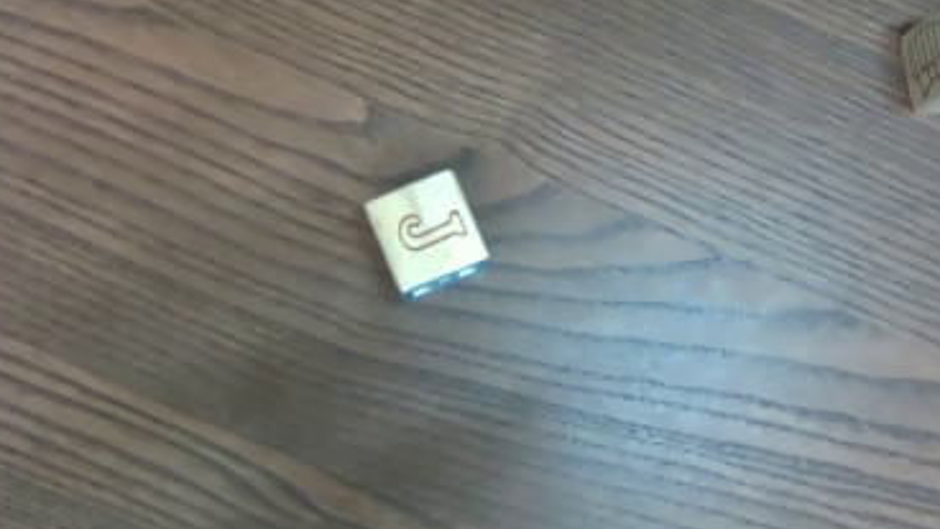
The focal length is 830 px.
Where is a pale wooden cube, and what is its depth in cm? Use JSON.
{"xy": [425, 226], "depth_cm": 25.6}
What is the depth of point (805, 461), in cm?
29.0
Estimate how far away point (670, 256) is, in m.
0.290
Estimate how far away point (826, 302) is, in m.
0.293
